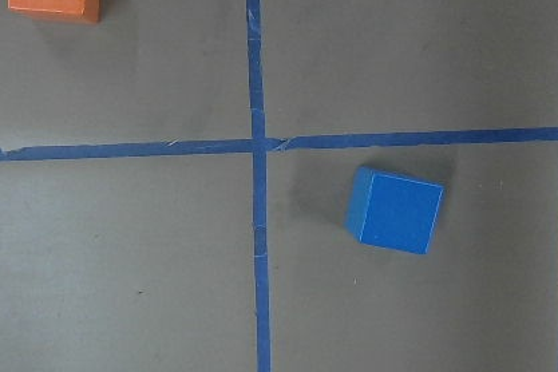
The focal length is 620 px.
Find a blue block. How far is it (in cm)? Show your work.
Location: (392, 213)
Opposite edges: (351, 202), (436, 221)
Size in pixels = sqrt((436 - 351)^2 + (221 - 202)^2) = 87 px
True size: about 6.0 cm
Depth = focal length * true size / size in pixels = 620 * 6.0 / 87 = 42.8 cm
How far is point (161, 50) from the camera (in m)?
0.452
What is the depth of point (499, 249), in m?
0.475
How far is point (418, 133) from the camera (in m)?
0.462
